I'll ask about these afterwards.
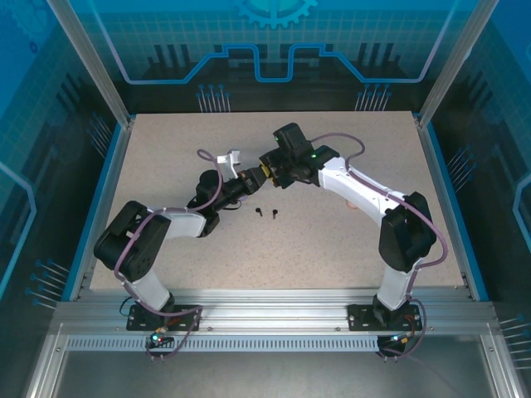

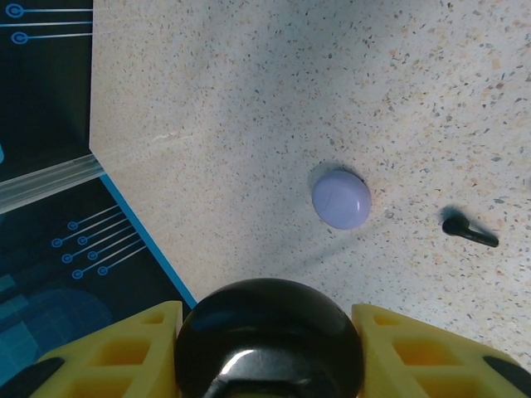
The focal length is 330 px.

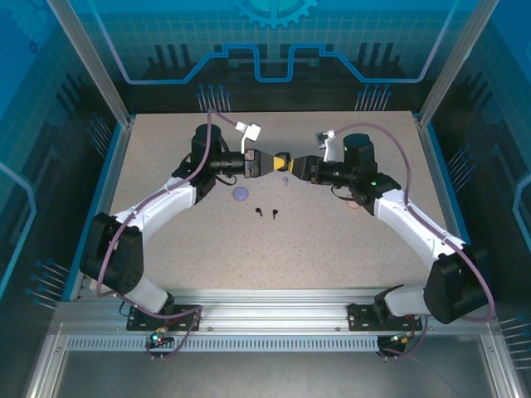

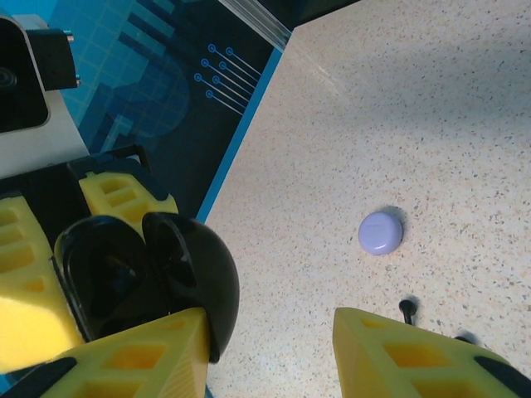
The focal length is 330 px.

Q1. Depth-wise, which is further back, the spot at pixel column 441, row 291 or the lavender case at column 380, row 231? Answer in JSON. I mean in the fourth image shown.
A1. {"answer": "lavender case at column 380, row 231"}

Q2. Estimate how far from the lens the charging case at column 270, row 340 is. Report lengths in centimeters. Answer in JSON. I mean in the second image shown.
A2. {"answer_cm": 7.1}

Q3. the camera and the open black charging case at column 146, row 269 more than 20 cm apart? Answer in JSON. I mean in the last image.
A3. {"answer": false}

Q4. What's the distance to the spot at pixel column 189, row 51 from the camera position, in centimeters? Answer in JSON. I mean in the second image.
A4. {"answer_cm": 32.7}

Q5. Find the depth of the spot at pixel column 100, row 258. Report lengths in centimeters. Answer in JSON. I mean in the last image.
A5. {"answer_cm": 8.5}

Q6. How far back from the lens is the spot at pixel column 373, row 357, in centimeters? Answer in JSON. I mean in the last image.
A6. {"answer_cm": 6.3}

